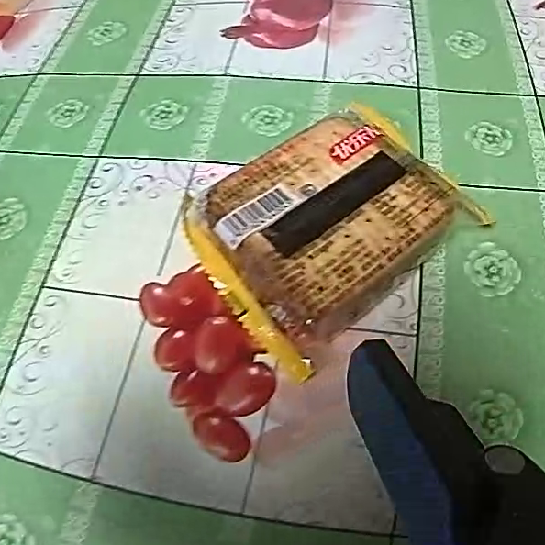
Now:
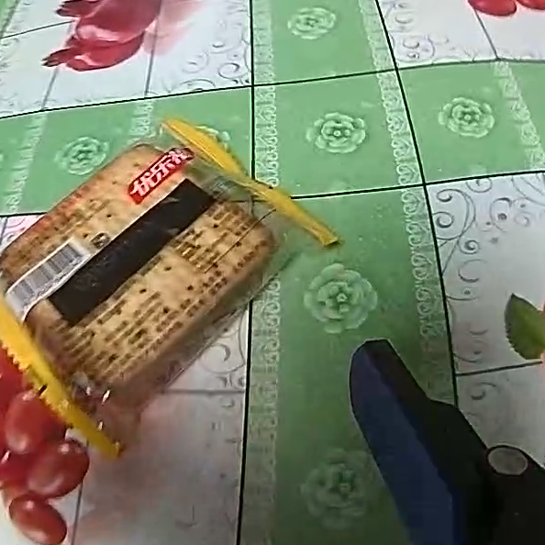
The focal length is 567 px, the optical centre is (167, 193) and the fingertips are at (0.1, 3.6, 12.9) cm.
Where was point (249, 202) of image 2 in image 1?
[433, 178]
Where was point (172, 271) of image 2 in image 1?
[373, 223]
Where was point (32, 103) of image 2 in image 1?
[214, 67]
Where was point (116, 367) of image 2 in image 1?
[326, 296]
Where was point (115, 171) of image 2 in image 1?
[316, 135]
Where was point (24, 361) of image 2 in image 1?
[225, 287]
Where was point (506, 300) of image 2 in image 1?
out of view
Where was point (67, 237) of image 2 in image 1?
[275, 183]
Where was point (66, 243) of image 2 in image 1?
[275, 188]
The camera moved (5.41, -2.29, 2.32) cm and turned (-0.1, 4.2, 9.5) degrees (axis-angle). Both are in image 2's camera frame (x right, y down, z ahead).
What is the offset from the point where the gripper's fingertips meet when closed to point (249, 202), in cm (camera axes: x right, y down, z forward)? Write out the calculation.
In image 1: (433, 178)
Lens distortion: too large to triangulate
Depth by eye ~ 16.9 cm
Right of the camera = (x - centre x) * depth / focal length = (249 - 167) * 16.9 / 567 = 2.4 cm
Down from the camera = (y - centre y) * depth / focal length = (202 - 193) * 16.9 / 567 = 0.3 cm
Offset = (right, down, depth) - fingertips = (2.4, 0.3, 16.9) - (0.1, 3.6, 12.9) = (2.3, -3.3, 4.0) cm
Between the fingers? no
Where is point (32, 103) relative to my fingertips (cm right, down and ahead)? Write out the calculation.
In image 1: (214, 67)
Lens distortion: small
With the camera's turn undone = (214, 67) rotated by (0.1, -4.2, -9.5) degrees = (151, 64)
Disparity in x = 151 - 32 = 119 px
Pixels from centre = 151 - 167 = -16 px
Depth = (focal length * move right - pixels from centre * move ahead) / disparity = (567 * 5.41 - (-16) * 2.32) / 119 = (3067.47 - (-37.12)) / 119 = 3104.59 / 119 = 26.1 cm
Right of the camera ~ -6.4 cm
Down from the camera ~ -4.3 cm
Offset = (right, down, depth) - fingertips = (-6.4, -4.3, 26.1) - (0.1, 3.6, 12.9) = (-6.5, -7.9, 13.2) cm
Between the fingers? no
